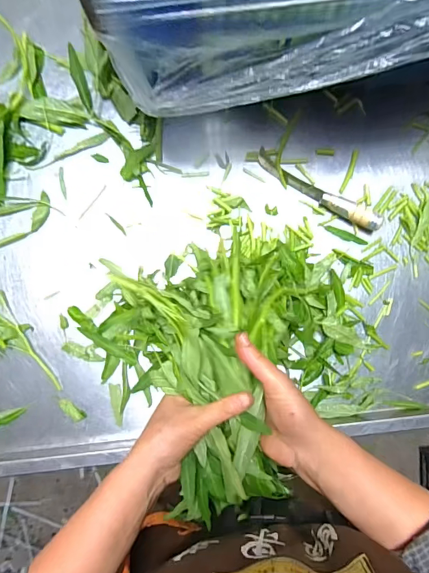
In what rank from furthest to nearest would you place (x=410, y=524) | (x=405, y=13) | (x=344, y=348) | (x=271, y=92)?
(x=344, y=348) > (x=271, y=92) > (x=405, y=13) > (x=410, y=524)

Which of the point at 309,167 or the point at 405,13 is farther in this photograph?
the point at 309,167

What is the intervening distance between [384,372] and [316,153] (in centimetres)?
34.8

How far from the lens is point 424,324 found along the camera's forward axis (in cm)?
57.1

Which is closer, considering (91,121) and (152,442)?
(152,442)

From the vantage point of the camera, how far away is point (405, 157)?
0.592 metres

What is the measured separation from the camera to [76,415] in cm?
54.8

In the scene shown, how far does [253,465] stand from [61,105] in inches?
20.72

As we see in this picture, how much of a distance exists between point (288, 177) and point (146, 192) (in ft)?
0.678

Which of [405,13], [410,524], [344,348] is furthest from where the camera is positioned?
[344,348]

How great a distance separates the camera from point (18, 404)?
563 millimetres

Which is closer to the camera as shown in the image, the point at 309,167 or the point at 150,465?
the point at 150,465

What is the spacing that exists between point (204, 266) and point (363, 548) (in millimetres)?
322

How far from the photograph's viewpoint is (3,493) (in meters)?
1.307

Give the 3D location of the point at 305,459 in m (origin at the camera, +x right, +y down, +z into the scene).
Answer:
(0.087, 0.165, 0.338)

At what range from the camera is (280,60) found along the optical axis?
396 mm

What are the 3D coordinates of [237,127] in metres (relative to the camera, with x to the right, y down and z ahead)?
(0.038, -0.227, 0.596)

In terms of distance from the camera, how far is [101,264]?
0.573 metres

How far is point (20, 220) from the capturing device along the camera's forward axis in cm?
58.0

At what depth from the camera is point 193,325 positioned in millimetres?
424

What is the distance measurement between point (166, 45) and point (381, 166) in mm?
365

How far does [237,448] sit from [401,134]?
0.523 m

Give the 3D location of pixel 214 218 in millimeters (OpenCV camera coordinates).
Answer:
(4, -91, 566)
